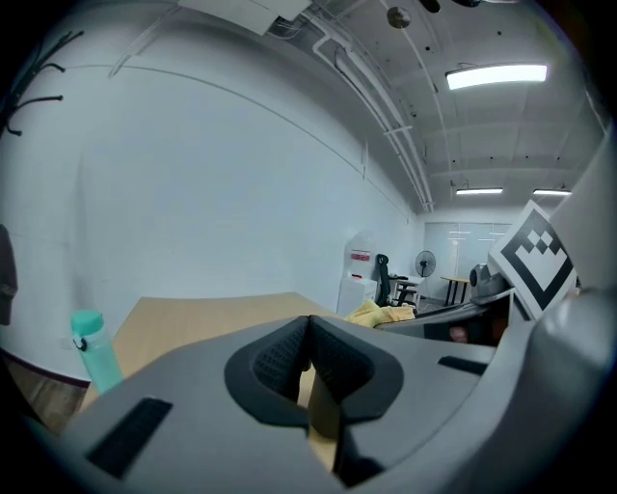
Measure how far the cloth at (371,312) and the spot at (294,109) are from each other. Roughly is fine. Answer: 1.7 meters.
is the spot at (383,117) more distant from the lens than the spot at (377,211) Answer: Nope.
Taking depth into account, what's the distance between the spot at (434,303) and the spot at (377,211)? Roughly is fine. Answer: 3.3 meters.
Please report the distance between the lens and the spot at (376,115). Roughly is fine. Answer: 1.4 meters.
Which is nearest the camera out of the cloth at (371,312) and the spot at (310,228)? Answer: The cloth at (371,312).
